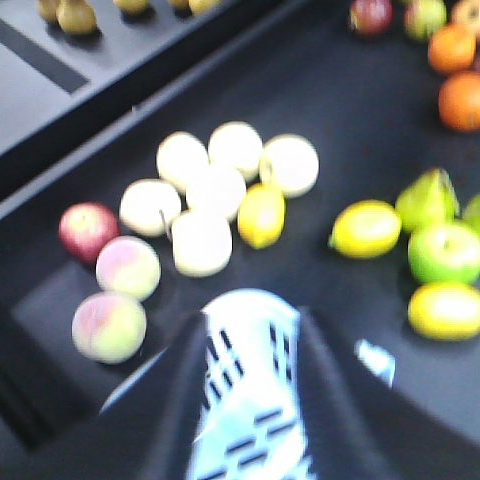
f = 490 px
camera range to the basket at [246, 401] - 53.2 cm
the basket at [246, 401] lateral displacement - Left by 0.4 cm
